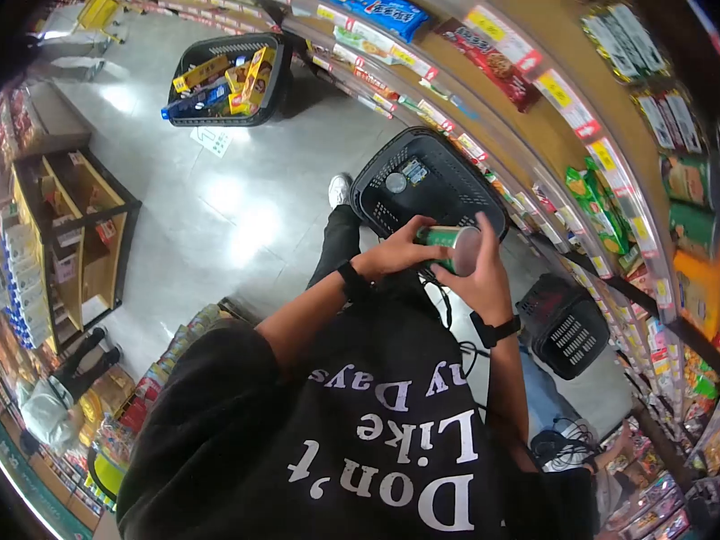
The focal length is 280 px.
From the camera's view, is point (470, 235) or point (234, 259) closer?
point (470, 235)

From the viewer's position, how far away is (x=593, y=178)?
38.3cm

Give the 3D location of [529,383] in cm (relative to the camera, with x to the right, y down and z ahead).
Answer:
(83.8, 56.3, 110.2)

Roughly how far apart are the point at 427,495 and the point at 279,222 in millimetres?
1382

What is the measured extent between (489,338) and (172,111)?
127.4 cm

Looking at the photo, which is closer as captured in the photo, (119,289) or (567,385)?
(119,289)

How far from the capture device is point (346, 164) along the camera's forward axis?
1.28 m

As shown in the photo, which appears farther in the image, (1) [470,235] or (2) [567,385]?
(2) [567,385]

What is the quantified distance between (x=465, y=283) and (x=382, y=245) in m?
0.14

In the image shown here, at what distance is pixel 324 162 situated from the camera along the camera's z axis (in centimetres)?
126.9

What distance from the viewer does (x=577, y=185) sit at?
409mm

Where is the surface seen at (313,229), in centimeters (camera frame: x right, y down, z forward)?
(-23.3, -20.2, 136.7)

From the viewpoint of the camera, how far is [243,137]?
4.004 ft

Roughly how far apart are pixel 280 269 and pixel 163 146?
118.0 centimetres

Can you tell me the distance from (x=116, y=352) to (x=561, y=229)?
337.8 centimetres

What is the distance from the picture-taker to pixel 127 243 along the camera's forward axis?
1463 millimetres

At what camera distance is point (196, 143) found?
1.29 meters

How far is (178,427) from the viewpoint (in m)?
0.17

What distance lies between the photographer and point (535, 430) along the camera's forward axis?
911mm

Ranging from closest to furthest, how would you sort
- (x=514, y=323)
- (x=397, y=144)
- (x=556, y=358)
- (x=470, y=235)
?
1. (x=514, y=323)
2. (x=470, y=235)
3. (x=397, y=144)
4. (x=556, y=358)

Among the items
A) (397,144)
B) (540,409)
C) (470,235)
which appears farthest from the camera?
(540,409)

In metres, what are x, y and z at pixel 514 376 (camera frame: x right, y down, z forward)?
(0.241, 0.167, 0.363)

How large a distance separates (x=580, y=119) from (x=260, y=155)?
135.6 cm
